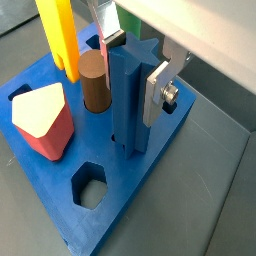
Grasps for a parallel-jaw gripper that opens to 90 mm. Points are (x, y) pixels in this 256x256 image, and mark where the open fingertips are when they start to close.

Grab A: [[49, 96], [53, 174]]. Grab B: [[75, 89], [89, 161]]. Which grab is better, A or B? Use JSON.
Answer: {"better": "A", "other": "slips"}

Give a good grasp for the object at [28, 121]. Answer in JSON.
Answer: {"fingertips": [[20, 155], [80, 107]]}

